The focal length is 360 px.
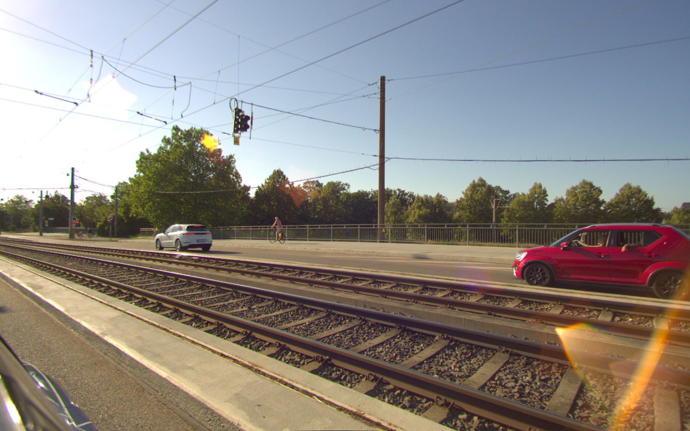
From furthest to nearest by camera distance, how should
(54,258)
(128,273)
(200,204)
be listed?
(200,204) → (54,258) → (128,273)

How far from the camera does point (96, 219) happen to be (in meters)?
71.1

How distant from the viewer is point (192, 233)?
20.6m

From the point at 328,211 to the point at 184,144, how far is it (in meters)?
25.1

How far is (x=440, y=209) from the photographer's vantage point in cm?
6190

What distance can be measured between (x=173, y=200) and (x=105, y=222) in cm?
3097

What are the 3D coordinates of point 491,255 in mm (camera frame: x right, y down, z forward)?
(6383, 1708, 15105)

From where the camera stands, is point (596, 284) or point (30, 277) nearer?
point (596, 284)

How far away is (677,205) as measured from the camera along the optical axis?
66.0 m

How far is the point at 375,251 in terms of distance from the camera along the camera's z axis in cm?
1859

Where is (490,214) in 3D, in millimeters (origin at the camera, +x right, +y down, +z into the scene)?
(26710, 3, 63635)

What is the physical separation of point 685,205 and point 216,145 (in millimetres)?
81885

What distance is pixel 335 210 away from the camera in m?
65.8

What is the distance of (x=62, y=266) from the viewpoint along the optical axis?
1300cm

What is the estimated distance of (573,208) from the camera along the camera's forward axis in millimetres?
63434

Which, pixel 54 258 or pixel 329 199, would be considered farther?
pixel 329 199

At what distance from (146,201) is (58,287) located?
40492 millimetres

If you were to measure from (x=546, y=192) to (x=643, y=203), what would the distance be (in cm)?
1642

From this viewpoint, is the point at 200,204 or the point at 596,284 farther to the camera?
the point at 200,204

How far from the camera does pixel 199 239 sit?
20.5 m

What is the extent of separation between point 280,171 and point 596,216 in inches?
2208

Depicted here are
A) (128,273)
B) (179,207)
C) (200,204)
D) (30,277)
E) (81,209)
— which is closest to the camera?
(30,277)

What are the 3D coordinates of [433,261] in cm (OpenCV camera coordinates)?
(411, 198, 1560)
